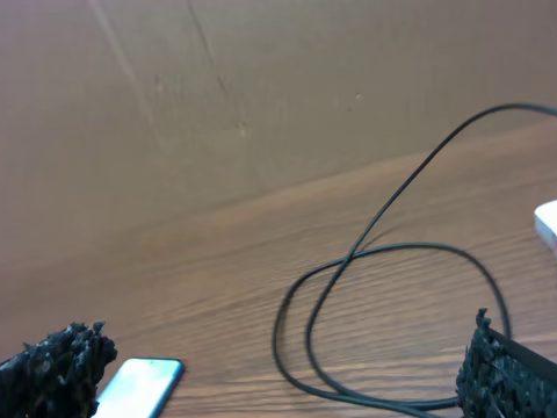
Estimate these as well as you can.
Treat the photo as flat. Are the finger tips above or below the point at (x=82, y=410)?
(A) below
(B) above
B
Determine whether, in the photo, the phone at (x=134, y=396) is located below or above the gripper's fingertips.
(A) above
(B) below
B
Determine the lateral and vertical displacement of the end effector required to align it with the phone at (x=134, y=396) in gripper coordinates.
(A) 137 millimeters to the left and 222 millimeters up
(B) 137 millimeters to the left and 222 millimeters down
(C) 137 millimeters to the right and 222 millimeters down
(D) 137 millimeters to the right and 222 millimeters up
B
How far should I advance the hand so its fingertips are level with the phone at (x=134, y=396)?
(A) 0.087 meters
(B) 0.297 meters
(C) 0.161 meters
C
